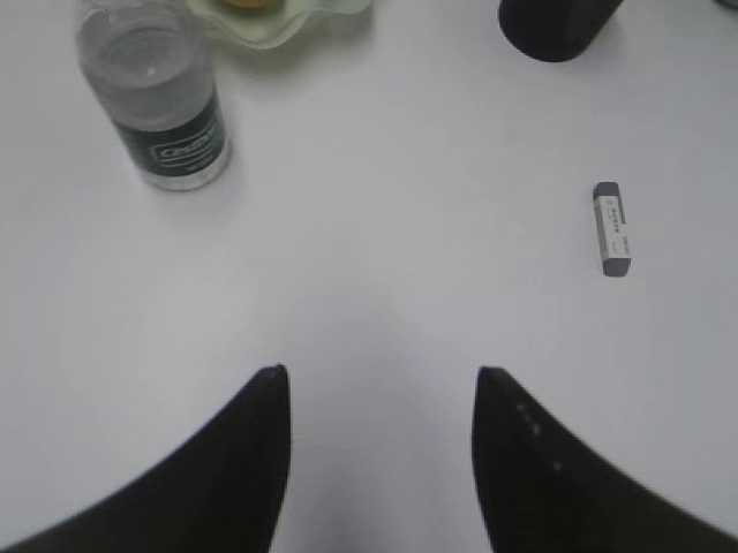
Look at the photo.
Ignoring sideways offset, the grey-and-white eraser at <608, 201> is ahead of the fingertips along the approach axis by 27 cm.
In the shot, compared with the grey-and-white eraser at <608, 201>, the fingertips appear lower.
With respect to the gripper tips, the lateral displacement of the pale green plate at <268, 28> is 7 cm to the left.
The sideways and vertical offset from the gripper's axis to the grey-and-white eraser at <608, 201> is 16 cm to the right and 3 cm down.
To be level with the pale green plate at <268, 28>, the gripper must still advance 31 cm.
